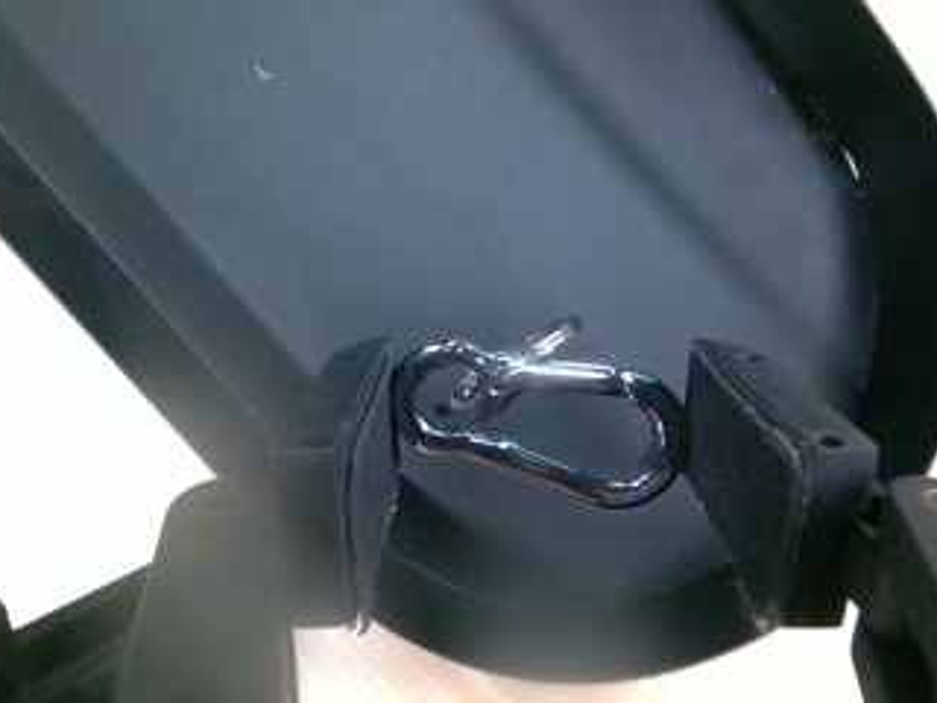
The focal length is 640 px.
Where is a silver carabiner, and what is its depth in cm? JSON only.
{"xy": [510, 373], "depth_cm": 9.4}
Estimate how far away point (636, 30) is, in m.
0.146
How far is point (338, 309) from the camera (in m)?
0.152
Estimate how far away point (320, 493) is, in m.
0.069
